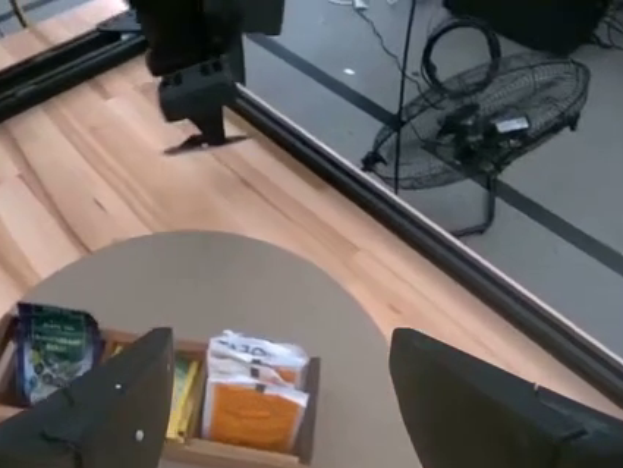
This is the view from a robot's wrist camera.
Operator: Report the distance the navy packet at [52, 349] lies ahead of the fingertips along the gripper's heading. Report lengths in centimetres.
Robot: 21.8 centimetres.
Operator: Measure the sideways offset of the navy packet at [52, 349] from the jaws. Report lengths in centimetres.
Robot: 15.5 centimetres left.
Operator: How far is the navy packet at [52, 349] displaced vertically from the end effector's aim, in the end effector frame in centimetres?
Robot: 12.9 centimetres down.
